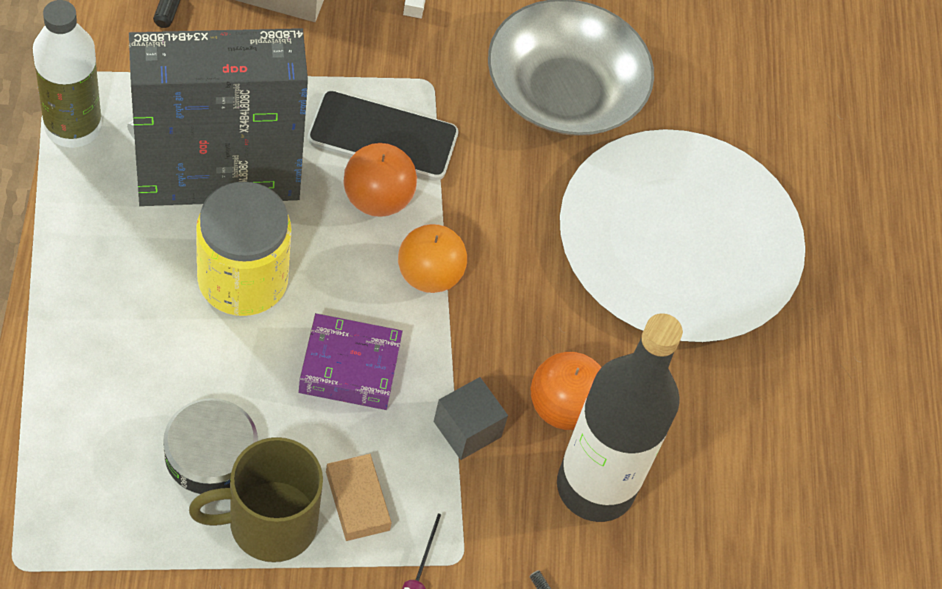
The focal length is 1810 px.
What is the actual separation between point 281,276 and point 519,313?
9.45 inches

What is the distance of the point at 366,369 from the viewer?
66.67 inches

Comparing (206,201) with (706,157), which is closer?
(206,201)

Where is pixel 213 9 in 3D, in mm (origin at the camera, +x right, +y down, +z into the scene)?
(-275, -304, 1922)

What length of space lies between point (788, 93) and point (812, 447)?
0.425 m

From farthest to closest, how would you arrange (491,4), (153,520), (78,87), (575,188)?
(491,4) → (575,188) → (78,87) → (153,520)

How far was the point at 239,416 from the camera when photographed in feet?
5.406

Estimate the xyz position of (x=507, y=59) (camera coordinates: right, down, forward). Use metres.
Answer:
(0.039, -0.249, 1.914)

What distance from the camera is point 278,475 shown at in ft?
5.382

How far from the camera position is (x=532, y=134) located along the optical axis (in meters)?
1.890

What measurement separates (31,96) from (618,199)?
130.6 cm

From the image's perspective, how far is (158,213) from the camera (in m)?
1.786

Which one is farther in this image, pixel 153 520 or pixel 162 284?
pixel 162 284

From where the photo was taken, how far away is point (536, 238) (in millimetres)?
1826

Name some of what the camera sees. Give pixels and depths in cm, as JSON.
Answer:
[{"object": "box", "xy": [358, 497], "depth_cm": 163.7}, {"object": "cube", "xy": [470, 418], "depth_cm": 166.2}]

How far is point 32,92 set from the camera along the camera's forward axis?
2.836 metres

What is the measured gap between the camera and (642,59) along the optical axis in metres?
1.914

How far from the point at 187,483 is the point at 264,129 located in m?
0.339
